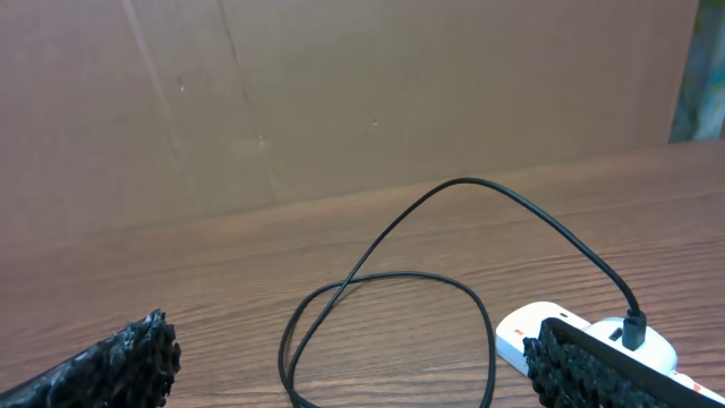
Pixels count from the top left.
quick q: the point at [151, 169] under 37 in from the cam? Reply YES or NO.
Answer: YES
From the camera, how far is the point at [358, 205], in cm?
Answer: 59.2 cm
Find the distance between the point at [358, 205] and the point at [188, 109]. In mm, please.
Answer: 315 mm
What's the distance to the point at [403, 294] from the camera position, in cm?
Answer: 38.5 cm
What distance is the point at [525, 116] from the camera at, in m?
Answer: 0.588 m
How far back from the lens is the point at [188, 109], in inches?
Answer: 23.2 in
